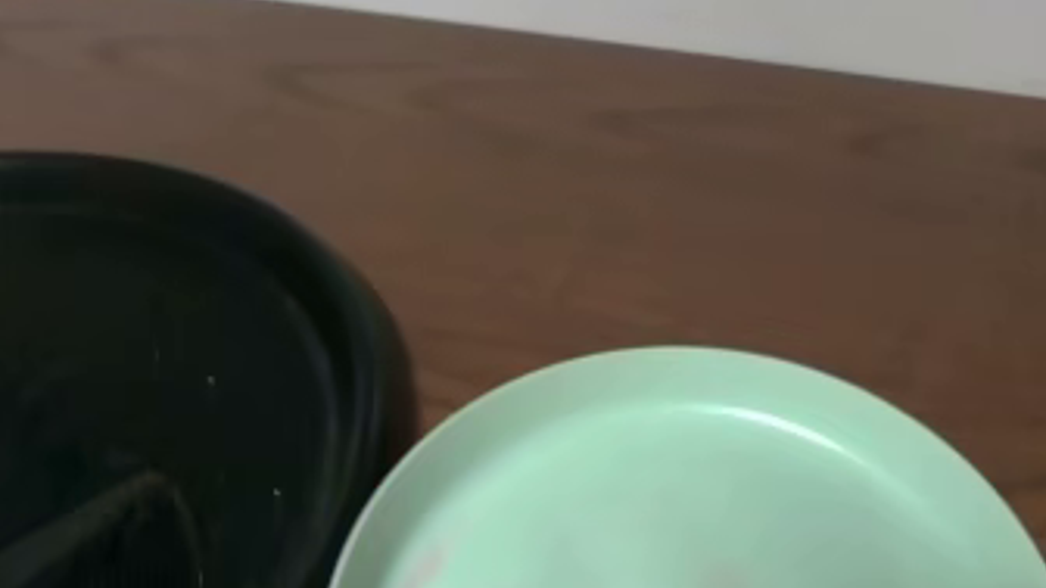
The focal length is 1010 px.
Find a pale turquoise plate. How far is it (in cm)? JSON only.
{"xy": [683, 549], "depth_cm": 29.1}
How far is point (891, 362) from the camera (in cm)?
38.7
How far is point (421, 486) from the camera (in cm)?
29.0
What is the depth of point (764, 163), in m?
0.517
